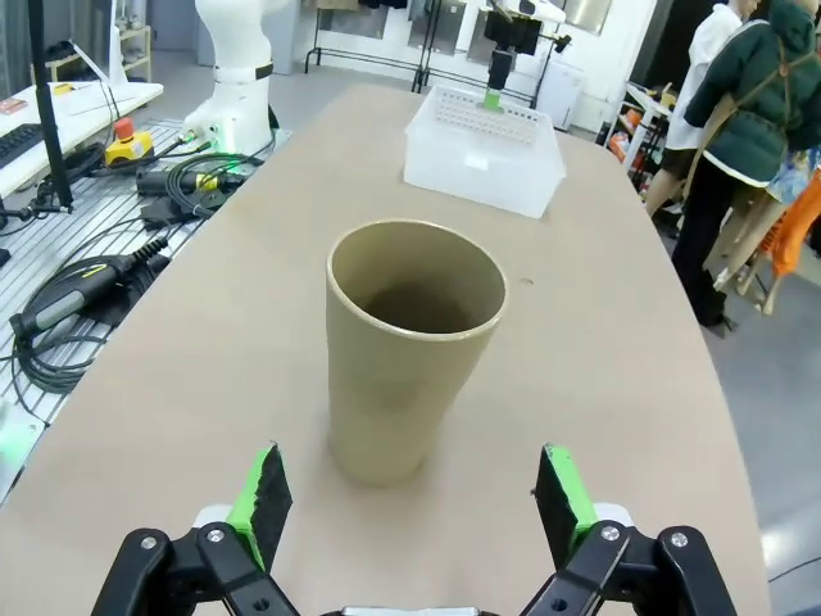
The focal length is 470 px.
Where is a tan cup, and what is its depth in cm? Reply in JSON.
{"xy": [413, 348], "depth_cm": 18.8}
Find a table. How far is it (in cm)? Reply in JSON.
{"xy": [616, 386], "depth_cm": 40.4}
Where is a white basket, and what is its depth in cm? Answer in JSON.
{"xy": [486, 154], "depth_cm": 55.0}
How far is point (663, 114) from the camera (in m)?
2.33
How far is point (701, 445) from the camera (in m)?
0.37
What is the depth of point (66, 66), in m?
1.87
